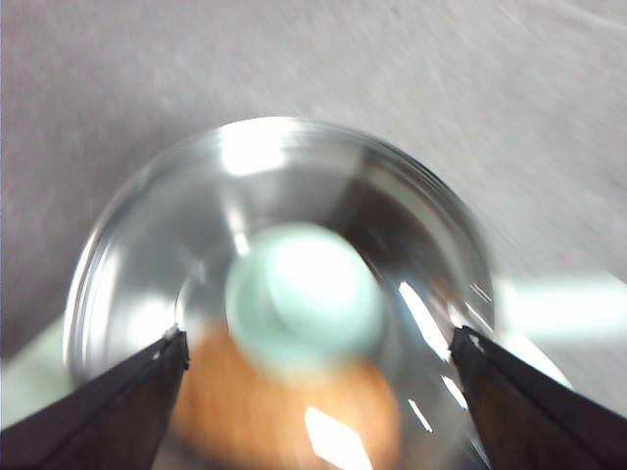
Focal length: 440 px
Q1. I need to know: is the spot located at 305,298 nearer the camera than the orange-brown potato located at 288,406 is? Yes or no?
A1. yes

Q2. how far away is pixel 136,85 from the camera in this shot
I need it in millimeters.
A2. Somewhere near 347 mm.

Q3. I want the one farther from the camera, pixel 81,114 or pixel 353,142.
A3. Pixel 81,114, it's more distant.

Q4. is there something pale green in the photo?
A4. yes, there's a rounded pale green thing near the middle.

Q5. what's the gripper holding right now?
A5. nothing that i can see

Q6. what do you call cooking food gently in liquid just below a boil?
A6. simmering

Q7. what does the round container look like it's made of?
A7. it looks like shiny metal, maybe stainless steel.

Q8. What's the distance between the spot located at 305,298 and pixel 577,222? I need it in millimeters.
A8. That's roughly 307 mm.

